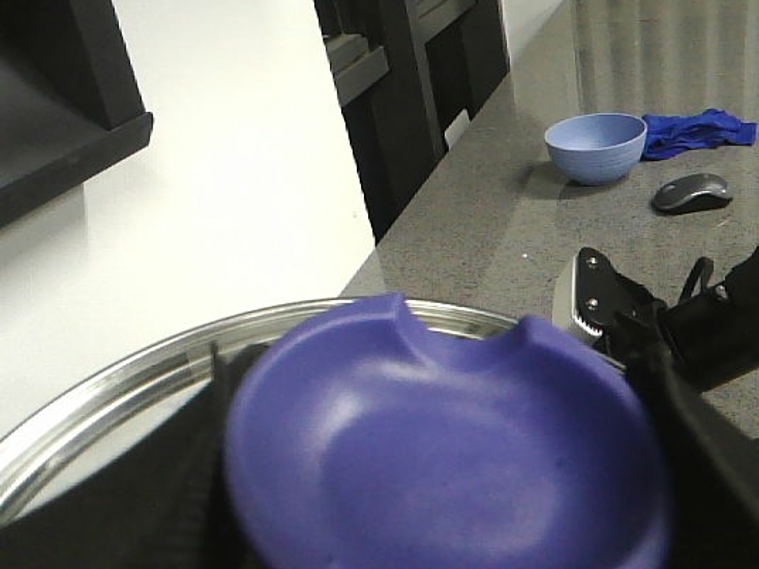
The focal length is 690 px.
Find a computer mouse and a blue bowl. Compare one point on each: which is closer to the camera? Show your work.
Computer mouse: pixel (697, 193), depth ≈ 87.0 cm
Blue bowl: pixel (577, 138), depth ≈ 104.4 cm
Compare the depths: 87.0 < 104.4
Closer: computer mouse
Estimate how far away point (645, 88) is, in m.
1.369
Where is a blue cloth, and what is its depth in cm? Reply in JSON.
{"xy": [712, 129], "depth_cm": 105.1}
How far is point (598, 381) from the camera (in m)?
0.092
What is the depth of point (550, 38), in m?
1.897
